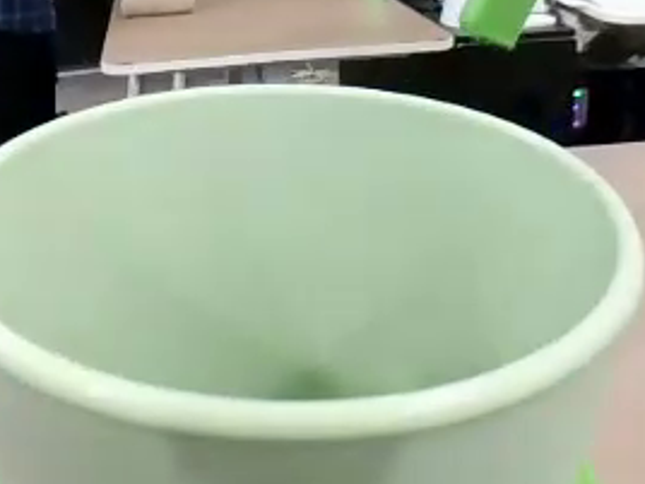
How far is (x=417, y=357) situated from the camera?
0.141 metres

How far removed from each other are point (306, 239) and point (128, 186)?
30 mm

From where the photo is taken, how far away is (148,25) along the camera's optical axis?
5.445ft

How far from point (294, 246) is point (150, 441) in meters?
0.076

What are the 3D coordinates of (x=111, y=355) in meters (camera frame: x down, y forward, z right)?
(0.018, 0.132, -0.033)

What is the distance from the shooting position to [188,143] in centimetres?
13.1

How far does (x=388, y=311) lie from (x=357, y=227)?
0.049 feet

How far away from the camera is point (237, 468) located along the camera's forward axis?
68 millimetres

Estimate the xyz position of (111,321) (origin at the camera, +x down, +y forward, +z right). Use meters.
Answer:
(0.012, 0.132, -0.033)

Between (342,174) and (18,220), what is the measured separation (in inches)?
2.00

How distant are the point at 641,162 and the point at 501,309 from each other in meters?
0.519

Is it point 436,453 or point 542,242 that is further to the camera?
point 542,242

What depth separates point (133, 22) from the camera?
1.693m

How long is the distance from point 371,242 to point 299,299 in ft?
0.053

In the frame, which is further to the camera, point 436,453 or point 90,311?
point 90,311

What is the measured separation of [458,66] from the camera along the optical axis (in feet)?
5.032

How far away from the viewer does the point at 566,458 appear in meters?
0.085

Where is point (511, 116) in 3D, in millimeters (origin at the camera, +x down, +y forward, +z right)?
(-234, 1611, 358)

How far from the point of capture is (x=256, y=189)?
0.451ft

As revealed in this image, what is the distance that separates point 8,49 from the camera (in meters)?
1.630
